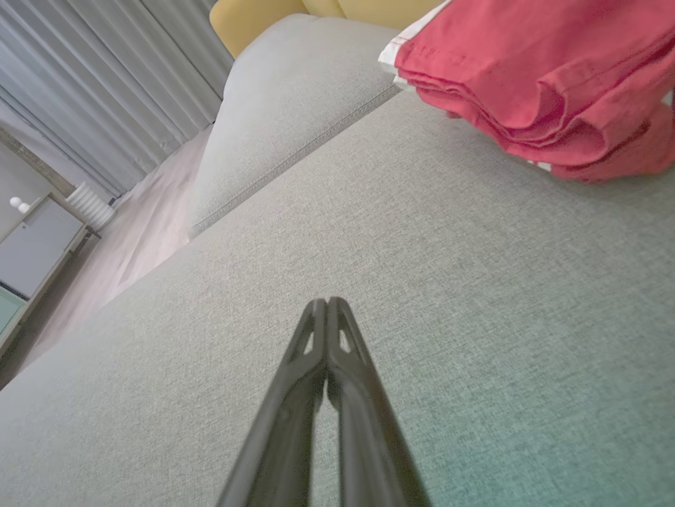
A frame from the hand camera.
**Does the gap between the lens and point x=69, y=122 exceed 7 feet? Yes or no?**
yes

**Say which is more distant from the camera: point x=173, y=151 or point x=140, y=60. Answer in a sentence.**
Given point x=173, y=151 and point x=140, y=60, the farther one from the lens is point x=173, y=151.

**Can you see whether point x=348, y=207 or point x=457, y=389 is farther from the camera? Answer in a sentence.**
Between point x=348, y=207 and point x=457, y=389, the greater distance from the camera belongs to point x=348, y=207.

